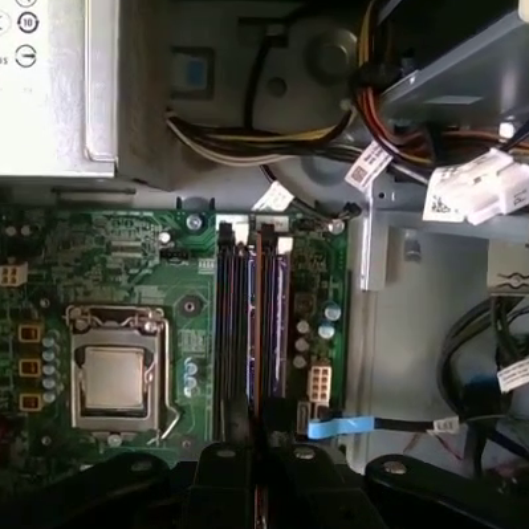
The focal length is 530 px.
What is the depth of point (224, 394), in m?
0.27
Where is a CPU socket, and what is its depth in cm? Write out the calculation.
Pixel: (119, 342)
Endpoints: (118, 306), (118, 432)
Size in pixels = 432 − 306 = 126 px
Physical size ≈ 6.7 cm
Depth = focal length × physical size / size in pixels = 530 × 6.7 / 126 = 28.2 cm
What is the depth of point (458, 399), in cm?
28.5
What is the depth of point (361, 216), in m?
0.28
